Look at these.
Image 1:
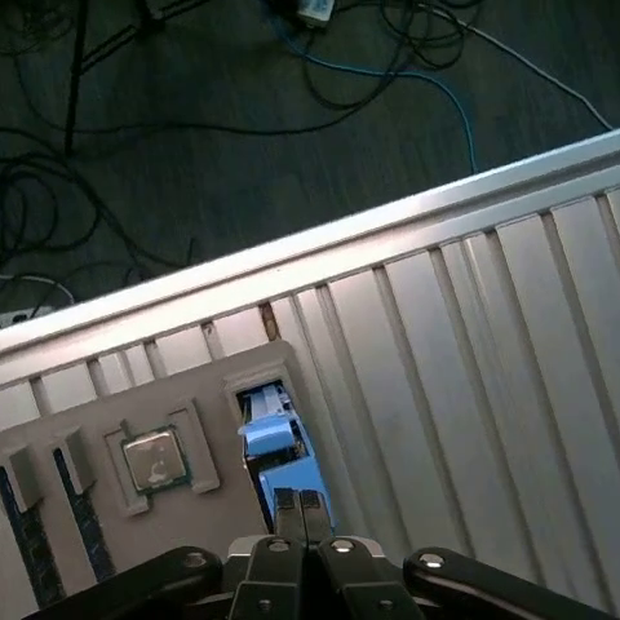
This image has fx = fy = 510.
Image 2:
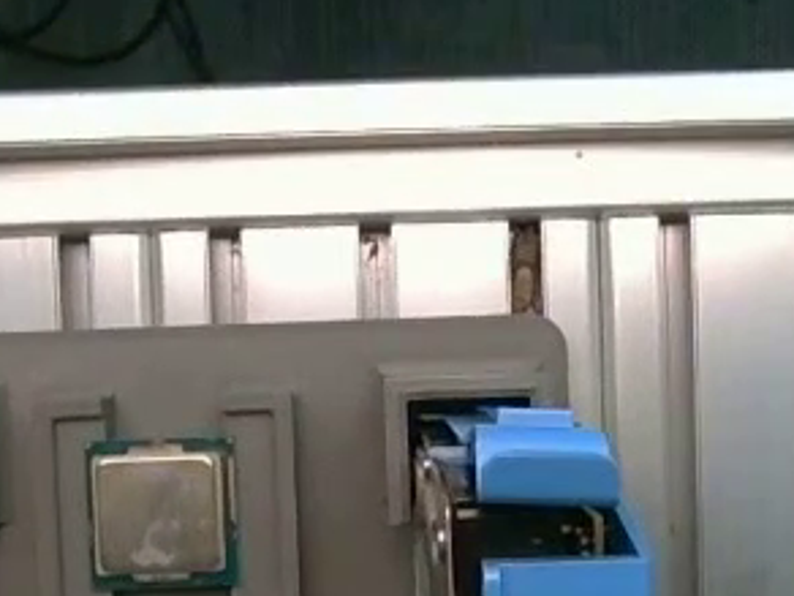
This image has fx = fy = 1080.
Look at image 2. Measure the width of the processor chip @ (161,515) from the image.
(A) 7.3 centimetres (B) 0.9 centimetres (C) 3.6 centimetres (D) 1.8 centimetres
C
